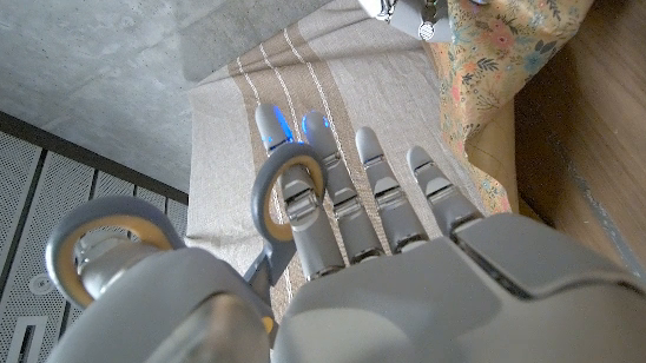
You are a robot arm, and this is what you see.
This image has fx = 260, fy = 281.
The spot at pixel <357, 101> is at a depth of 0.765 m.
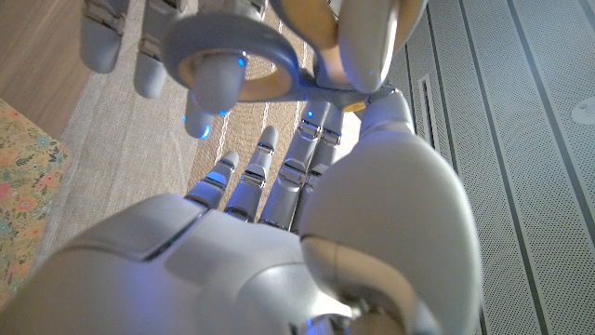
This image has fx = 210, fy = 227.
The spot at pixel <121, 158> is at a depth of 0.428 m.
